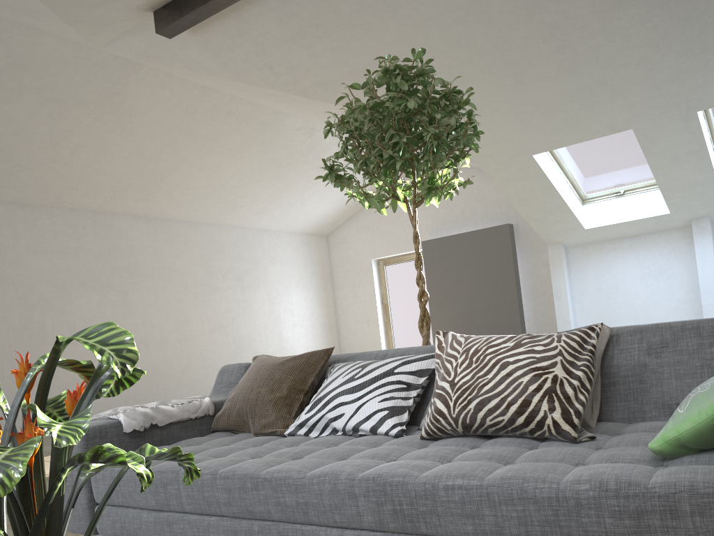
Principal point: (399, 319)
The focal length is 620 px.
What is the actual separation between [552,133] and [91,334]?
6.17 meters

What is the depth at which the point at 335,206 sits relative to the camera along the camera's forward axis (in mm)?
11018

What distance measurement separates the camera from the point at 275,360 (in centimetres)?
262

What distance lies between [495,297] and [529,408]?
8.31 m

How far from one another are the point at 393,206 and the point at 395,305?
8506mm

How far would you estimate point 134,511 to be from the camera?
2102mm

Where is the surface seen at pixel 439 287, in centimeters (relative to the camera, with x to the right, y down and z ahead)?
(67, -53, 1043)

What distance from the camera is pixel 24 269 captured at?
7255 mm

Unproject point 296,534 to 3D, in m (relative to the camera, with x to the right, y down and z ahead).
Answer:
(-0.28, 0.59, 1.70)

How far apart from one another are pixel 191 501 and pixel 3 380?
630 cm

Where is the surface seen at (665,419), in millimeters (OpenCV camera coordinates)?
(776, 291, 1808)

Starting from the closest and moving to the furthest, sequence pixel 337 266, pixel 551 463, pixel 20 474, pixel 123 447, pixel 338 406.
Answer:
pixel 20 474, pixel 551 463, pixel 338 406, pixel 123 447, pixel 337 266

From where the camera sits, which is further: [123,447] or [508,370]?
[123,447]

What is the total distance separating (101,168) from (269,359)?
5.89 meters

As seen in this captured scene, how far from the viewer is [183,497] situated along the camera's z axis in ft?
6.36

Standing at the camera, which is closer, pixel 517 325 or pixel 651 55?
pixel 651 55

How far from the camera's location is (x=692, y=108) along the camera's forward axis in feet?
19.0

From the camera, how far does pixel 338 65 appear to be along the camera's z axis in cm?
569

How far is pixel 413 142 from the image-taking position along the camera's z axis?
8.49 ft

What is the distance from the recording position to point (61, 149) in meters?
6.77

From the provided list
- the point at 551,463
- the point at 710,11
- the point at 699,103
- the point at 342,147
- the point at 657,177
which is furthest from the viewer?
the point at 657,177

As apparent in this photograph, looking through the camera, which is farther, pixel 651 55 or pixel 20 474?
pixel 651 55

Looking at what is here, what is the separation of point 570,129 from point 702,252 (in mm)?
2665
